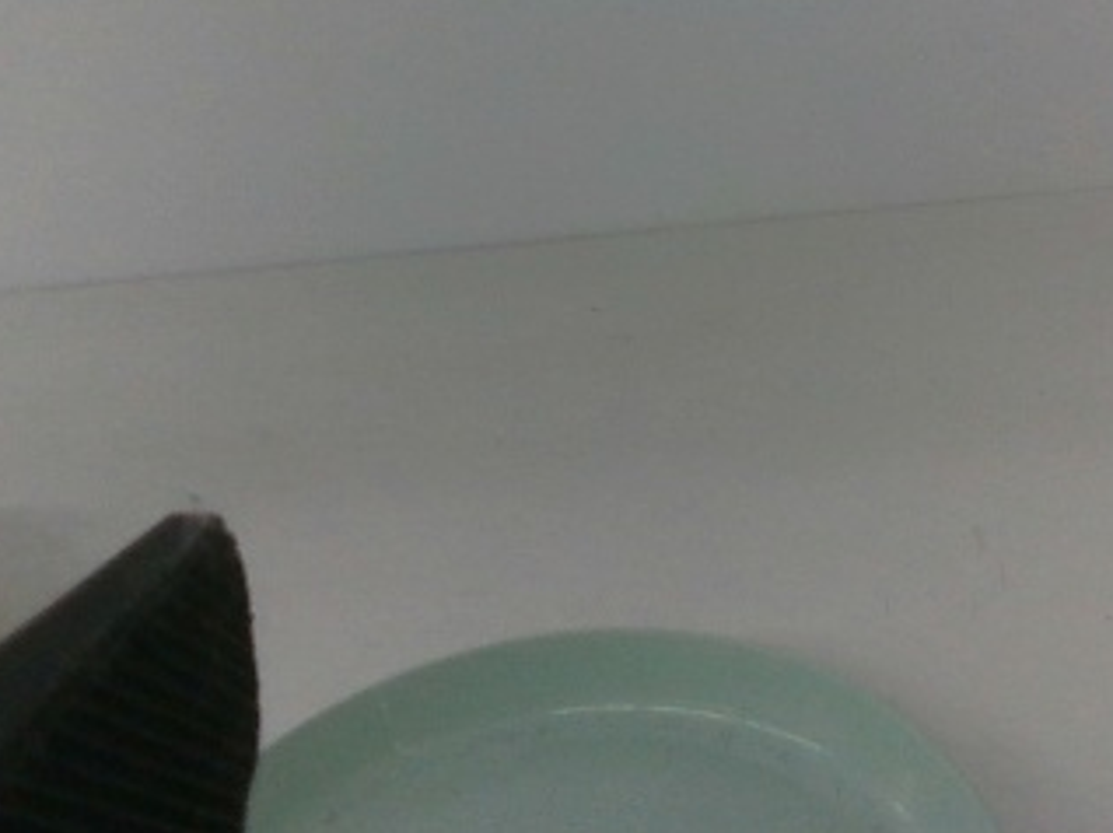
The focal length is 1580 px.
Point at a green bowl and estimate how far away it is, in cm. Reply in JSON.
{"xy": [628, 736], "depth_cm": 38.3}
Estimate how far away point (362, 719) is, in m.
0.382
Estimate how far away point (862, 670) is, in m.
0.399
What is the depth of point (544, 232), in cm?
66.8
